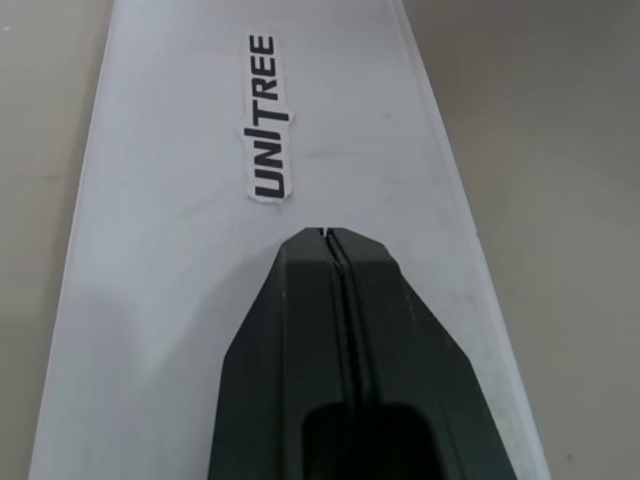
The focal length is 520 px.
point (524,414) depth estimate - 8.8 cm
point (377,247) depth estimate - 8.5 cm
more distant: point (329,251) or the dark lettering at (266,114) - the dark lettering at (266,114)
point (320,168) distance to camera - 11.0 cm
